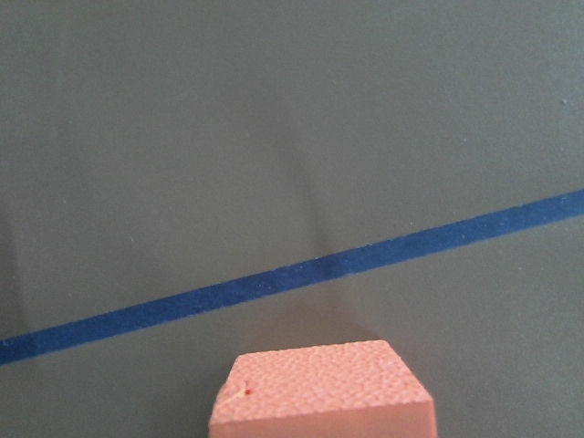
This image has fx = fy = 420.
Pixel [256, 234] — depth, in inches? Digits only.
6.7
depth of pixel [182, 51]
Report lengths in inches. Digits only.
6.8
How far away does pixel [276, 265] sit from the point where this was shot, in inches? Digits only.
6.7
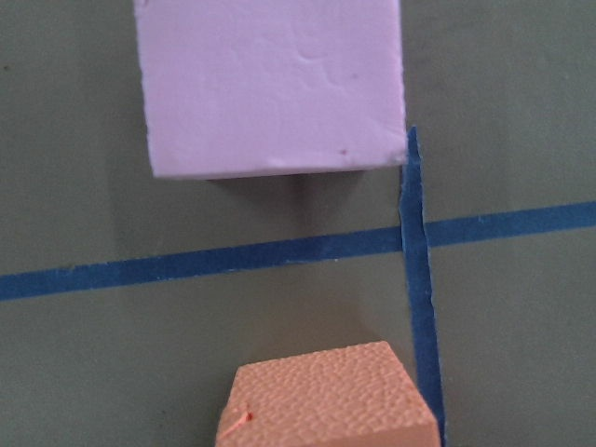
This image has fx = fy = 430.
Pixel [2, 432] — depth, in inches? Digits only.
6.7
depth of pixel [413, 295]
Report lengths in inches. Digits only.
6.6
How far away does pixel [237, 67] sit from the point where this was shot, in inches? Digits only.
4.0
